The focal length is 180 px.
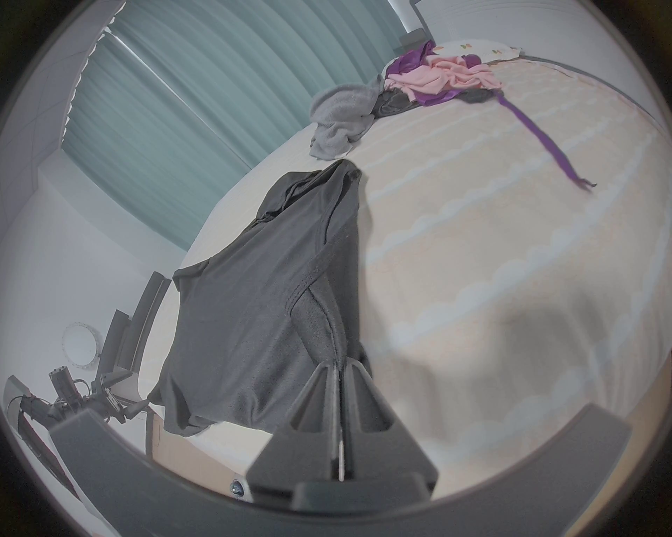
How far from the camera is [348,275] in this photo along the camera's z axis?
0.147 metres

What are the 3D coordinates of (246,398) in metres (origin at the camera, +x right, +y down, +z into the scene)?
(-0.080, 0.116, 0.132)

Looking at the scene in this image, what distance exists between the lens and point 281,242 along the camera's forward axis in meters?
0.242

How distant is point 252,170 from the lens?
43.12 inches

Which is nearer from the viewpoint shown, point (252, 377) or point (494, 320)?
point (494, 320)

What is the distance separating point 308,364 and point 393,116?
48.1 cm

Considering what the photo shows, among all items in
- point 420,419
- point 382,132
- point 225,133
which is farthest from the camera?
point 225,133

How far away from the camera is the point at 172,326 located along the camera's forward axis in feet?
1.363

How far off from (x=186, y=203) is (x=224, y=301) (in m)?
2.120

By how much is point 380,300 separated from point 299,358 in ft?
0.258

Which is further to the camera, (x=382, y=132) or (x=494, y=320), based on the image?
(x=382, y=132)

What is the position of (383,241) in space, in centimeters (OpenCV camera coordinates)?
(4.3, -2.4, 16.1)

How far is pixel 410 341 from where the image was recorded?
0.350 ft

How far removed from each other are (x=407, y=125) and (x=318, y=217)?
0.257 m

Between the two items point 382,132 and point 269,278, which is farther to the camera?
point 382,132

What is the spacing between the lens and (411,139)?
0.760ft

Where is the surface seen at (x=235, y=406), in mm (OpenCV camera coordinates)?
(-94, 129, 131)

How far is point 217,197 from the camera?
5.269ft

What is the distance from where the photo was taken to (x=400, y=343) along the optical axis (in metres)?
0.110

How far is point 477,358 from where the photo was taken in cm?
8.0

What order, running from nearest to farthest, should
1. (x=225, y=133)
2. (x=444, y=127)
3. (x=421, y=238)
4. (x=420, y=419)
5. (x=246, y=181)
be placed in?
(x=420, y=419)
(x=421, y=238)
(x=444, y=127)
(x=246, y=181)
(x=225, y=133)

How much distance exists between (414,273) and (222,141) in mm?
1838

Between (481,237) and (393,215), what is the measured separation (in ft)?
0.271
